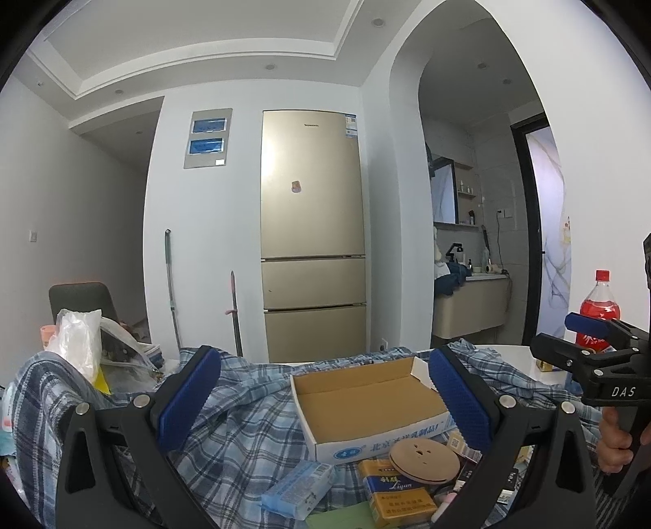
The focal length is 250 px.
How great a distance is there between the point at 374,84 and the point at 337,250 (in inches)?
54.59

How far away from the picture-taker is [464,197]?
1970 millimetres

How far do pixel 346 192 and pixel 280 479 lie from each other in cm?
122.0

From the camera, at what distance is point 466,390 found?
72mm

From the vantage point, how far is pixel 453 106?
1645 millimetres

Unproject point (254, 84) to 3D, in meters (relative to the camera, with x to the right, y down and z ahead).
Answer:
(-0.573, -1.534, 1.535)

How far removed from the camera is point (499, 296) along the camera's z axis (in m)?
1.568

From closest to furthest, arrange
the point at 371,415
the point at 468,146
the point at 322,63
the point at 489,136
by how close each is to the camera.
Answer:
the point at 371,415 < the point at 322,63 < the point at 489,136 < the point at 468,146

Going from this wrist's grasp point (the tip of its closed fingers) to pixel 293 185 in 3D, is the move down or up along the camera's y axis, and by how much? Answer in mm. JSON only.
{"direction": "up", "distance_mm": 473}

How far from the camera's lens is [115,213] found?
233.5cm

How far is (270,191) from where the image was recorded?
1151mm

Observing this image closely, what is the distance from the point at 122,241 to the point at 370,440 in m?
3.670

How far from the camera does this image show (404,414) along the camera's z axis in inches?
12.39

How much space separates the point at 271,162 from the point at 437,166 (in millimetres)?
1628

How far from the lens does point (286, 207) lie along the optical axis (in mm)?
1172

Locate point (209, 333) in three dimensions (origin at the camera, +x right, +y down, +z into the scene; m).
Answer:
(-0.815, 0.419, 1.599)

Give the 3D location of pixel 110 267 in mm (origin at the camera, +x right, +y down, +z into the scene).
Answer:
(-2706, -93, 2283)

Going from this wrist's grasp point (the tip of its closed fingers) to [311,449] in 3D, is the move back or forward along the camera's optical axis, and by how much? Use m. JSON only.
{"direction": "forward", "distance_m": 0.092}

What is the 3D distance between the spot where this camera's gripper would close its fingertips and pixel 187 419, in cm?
8.1

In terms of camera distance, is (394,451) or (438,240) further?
(438,240)

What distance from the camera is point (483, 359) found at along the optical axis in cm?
38.5

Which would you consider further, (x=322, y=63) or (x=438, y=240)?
(x=438, y=240)

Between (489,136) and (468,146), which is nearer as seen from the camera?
(489,136)

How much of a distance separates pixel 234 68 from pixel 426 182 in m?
1.683

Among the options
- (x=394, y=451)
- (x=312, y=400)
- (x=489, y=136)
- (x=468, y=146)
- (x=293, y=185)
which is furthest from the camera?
(x=468, y=146)

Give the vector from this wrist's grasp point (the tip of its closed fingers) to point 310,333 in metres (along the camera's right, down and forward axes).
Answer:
(-0.075, 0.261, 1.103)

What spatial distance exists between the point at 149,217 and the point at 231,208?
0.644m
